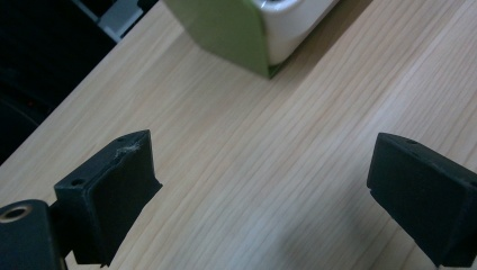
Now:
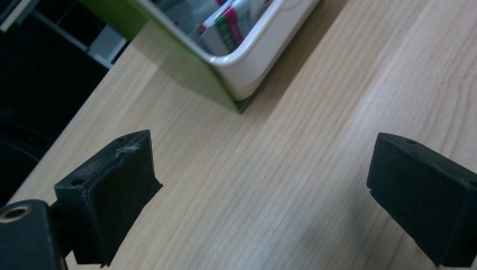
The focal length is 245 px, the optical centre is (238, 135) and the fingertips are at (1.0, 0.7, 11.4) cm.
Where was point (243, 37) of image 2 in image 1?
out of view
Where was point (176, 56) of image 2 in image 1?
[215, 7]
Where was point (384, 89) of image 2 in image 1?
[423, 69]
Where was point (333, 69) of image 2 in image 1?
[373, 41]
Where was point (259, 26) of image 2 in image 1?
out of view
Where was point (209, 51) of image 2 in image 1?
out of view
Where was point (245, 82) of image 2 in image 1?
[288, 37]
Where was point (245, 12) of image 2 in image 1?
out of view
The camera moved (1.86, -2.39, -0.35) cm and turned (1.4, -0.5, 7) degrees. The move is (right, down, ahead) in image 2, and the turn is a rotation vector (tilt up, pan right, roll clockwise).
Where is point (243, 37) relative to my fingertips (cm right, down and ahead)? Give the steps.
Match in image 1: out of view, so can't triangulate
Depth by eye ≈ 13.9 cm
Right of the camera = (x - centre x) * depth / focal length = (243 - 238) * 13.9 / 245 = 0.3 cm
Down from the camera = (y - centre y) * depth / focal length = (37 - 135) * 13.9 / 245 = -5.6 cm
Offset = (right, down, depth) - fingertips = (0.3, -5.6, 13.9) - (1.0, 0.7, 11.4) = (-0.7, -6.3, 2.5) cm
Would closing now pinch that exact spot? no
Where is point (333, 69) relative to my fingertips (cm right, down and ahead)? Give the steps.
Match in image 1: (373, 41)
Lens distortion: small
With the camera's turn undone = (373, 41) rotated by (-1.4, 0.5, -7) degrees = (362, 32)
Parallax in y = 32 - 69 = -37 px
Pixels from centre = 32 - 135 = -103 px
Depth = (focal length * move down - pixels from centre * move ahead) / parallax = (245 * (-2.39) - (-103) * (-0.35)) / (-37) = (-585.55 - 36.05) / (-37) = -621.6 / (-37) = 16.8 cm
Right of the camera = (x - centre x) * depth / focal length = (333 - 238) * 16.8 / 245 = 6.5 cm
Down from the camera = (y - centre y) * depth / focal length = (69 - 135) * 16.8 / 245 = -4.5 cm
Offset = (right, down, depth) - fingertips = (6.5, -4.5, 16.8) - (1.0, 0.7, 11.4) = (5.5, -5.2, 5.4) cm
Would closing now pinch that exact spot? no
